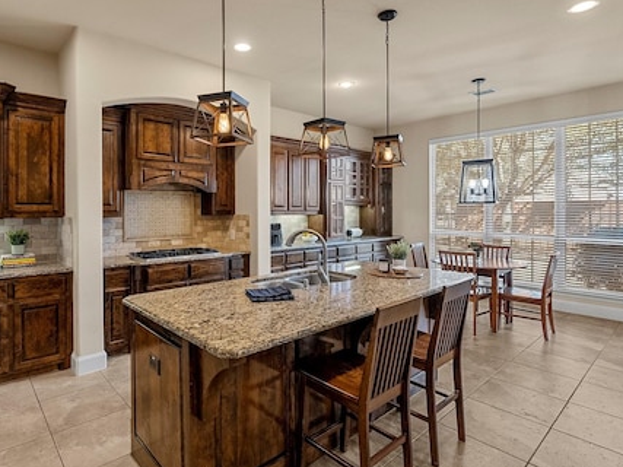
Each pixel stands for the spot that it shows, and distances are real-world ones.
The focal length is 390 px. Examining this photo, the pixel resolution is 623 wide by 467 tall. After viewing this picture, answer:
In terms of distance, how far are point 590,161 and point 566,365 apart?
2.92 metres

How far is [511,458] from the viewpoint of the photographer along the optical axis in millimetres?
2486

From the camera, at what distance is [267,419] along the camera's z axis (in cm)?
200

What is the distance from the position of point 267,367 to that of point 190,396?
1.42 feet

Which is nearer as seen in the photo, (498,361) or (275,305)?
(275,305)

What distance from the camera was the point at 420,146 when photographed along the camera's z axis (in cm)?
688

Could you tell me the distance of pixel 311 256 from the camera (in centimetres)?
555

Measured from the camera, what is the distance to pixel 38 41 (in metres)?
3.15

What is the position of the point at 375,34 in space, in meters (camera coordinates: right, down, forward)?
(0.53, -1.74, 3.42)

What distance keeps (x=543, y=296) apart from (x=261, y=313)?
12.3 ft

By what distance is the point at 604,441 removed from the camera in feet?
8.99

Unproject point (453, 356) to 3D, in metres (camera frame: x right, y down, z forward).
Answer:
(0.83, 0.74, 2.59)

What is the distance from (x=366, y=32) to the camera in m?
3.38

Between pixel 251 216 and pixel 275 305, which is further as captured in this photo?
pixel 251 216

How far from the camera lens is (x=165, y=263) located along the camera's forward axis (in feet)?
12.1

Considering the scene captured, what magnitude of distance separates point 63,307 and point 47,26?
2.38m

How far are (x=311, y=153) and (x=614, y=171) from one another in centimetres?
375

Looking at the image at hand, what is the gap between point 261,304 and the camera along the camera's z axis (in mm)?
2067

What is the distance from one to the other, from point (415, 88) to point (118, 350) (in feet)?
14.7

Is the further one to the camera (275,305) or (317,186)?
(317,186)

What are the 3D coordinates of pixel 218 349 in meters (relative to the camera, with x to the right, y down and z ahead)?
(-0.35, 0.42, 1.41)

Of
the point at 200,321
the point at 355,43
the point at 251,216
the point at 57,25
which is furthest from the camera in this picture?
the point at 251,216

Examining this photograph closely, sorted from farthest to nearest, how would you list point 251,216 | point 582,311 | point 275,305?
point 582,311 → point 251,216 → point 275,305
